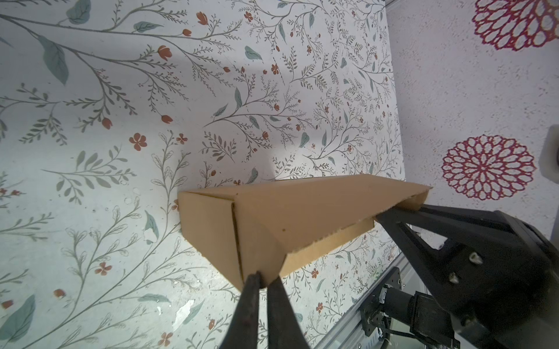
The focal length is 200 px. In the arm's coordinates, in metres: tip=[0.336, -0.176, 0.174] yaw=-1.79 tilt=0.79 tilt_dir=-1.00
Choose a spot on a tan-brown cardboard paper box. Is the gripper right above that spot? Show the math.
Tan-brown cardboard paper box: pixel (228, 218)
Where the gripper would land: (235, 261)
Error right in the picture: about -0.003 m
Error up in the picture: about 0.025 m
Picture right, in the arm's axes = (cos(yaw), sin(yaw)) = (cos(-1.79), sin(-1.79)) = (-0.217, -0.976)
Picture up, in the arm's axes = (-sin(yaw), cos(yaw)) = (0.976, -0.217)
Move = error right * picture right + error up * picture up = -0.003 * (-0.217, -0.976) + 0.025 * (0.976, -0.217) = (0.025, -0.002) m
New position = tip + move = (0.336, -0.176) + (0.025, -0.002) = (0.361, -0.178) m
Distance to move = sqrt(0.025^2 + (-0.002)^2) = 0.025 m
Lined up (within 0.02 m)? 0.025 >= 0.02, so no
